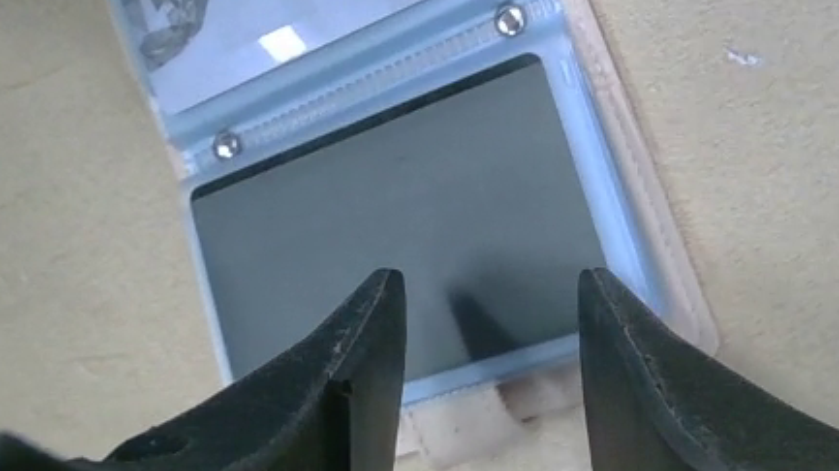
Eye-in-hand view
finger-to-dark grey card gap: 3.5 cm.
